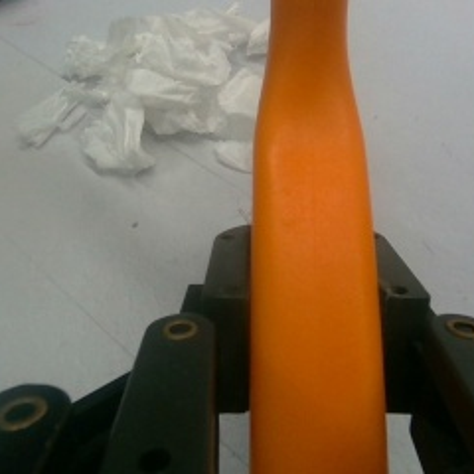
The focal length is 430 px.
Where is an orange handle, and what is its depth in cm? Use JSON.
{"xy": [318, 431], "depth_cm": 6.8}
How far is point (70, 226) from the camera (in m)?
0.213
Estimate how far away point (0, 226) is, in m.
0.215
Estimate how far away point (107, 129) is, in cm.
22.8
